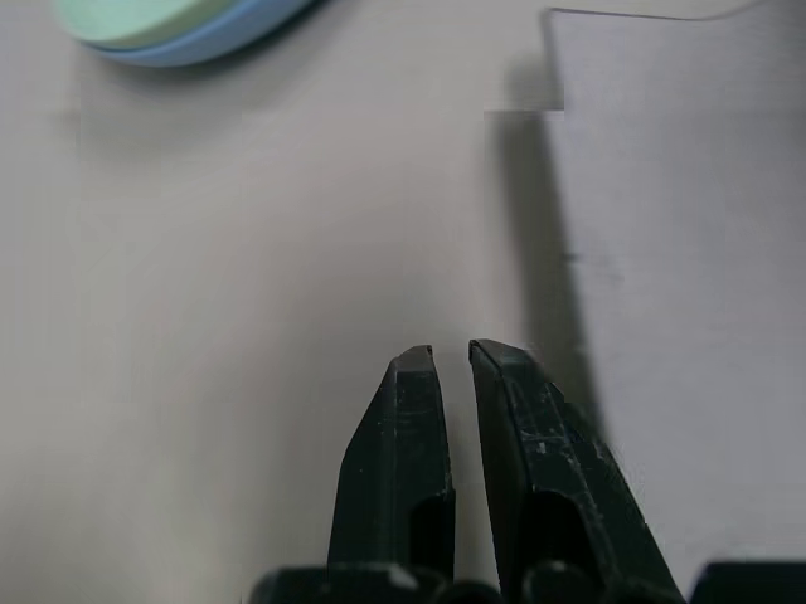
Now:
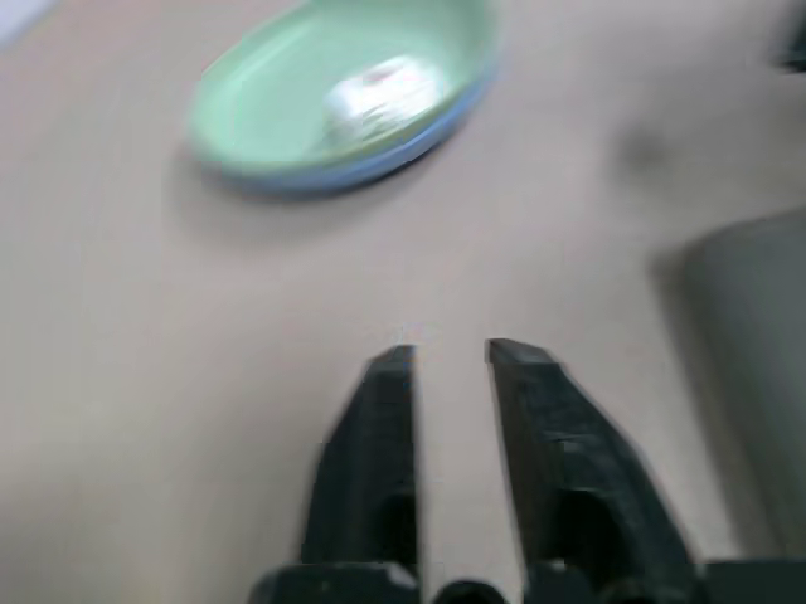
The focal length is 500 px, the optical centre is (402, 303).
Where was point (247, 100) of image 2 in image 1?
out of view
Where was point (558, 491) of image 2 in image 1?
on the gripper
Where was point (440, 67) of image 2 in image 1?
out of view
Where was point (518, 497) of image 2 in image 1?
on the gripper
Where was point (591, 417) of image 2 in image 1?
on the gripper
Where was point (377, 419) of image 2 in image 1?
on the gripper
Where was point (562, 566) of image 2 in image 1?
on the gripper
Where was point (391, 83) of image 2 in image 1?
out of view
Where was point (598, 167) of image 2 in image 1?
out of view
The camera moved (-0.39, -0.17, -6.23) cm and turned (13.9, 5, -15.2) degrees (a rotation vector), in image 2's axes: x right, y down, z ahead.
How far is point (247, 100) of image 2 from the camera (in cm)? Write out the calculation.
Same point in image 1: out of view, so can't triangulate
Estimated depth: about 31.1 cm
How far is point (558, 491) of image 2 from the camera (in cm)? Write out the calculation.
Same point in image 1: it moves with the camera, so can't triangulate
Estimated depth: about 6.2 cm
